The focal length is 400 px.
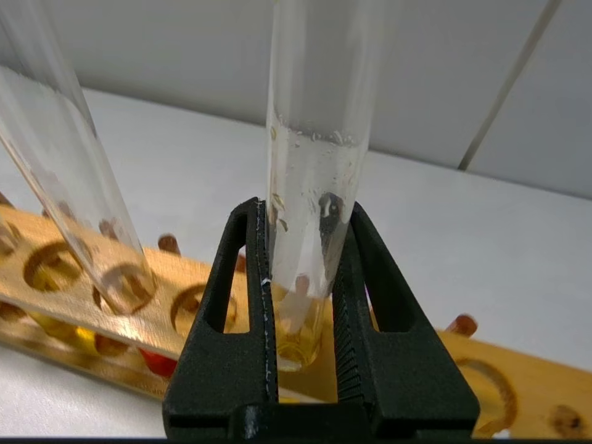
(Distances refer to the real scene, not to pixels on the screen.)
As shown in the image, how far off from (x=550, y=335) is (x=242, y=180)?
0.213m

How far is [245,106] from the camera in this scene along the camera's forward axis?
0.319m

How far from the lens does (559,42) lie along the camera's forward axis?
9.06 inches

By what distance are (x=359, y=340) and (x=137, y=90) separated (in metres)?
0.323

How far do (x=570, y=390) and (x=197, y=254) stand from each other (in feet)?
0.635

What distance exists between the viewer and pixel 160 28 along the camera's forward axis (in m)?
0.285

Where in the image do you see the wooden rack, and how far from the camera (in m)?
[489, 364], 0.131 m

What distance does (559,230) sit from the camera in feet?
0.932

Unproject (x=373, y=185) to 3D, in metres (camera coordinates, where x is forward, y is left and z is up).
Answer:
(0.298, -0.055, 0.026)

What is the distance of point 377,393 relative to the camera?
7.6 centimetres

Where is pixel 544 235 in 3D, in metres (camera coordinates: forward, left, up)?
(0.280, -0.165, -0.009)

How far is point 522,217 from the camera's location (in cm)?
28.9

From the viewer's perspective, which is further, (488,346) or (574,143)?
(574,143)

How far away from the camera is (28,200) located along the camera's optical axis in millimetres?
272

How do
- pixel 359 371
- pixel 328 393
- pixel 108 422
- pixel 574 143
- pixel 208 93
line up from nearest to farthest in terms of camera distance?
pixel 359 371 < pixel 328 393 < pixel 108 422 < pixel 574 143 < pixel 208 93

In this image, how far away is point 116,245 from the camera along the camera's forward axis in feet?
0.378

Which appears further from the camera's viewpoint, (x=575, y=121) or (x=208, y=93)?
(x=208, y=93)

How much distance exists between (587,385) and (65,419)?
215 millimetres
